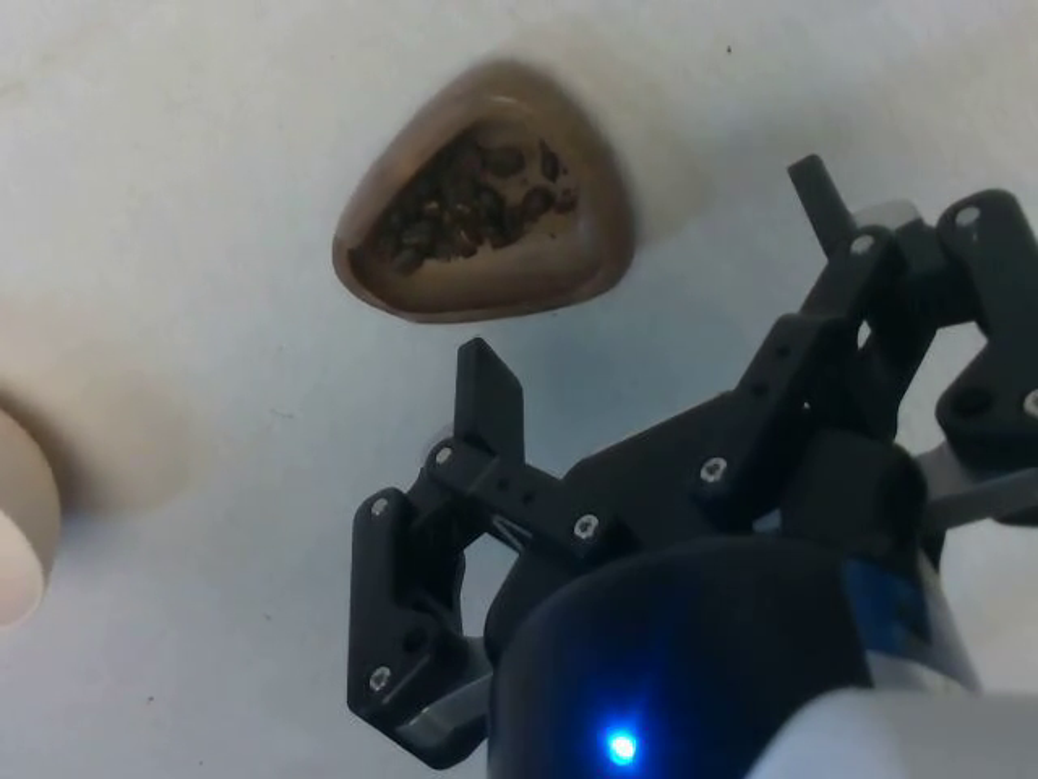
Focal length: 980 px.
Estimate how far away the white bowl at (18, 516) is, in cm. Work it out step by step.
True size ≈ 7.0 cm
Edge pixels: (30, 437), (30, 612)
Apparent size = 612 - 437 = 175 px
Depth = focal length × true size / apparent size = 980 × 7.0 / 175 = 39.2 cm
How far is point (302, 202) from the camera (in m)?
0.321
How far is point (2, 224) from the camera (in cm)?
34.1
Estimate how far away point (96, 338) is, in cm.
37.1
